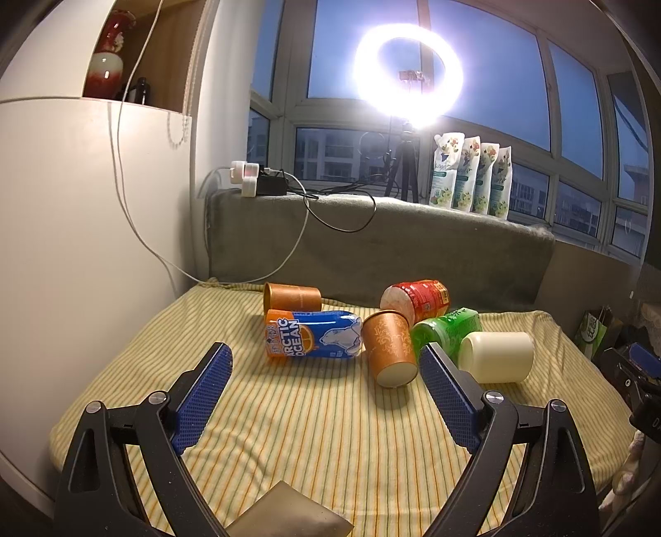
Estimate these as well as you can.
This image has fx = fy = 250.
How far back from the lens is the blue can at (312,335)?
around 30.5 cm
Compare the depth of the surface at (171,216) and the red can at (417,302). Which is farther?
the surface at (171,216)
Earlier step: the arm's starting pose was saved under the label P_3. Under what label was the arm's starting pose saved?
The starting pose was saved under the label P_3.
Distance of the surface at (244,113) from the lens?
around 66.3 cm
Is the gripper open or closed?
It's open.
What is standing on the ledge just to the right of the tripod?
It's a row of four upright white and green pouches.
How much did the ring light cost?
The photo can't show what the ring light cost.
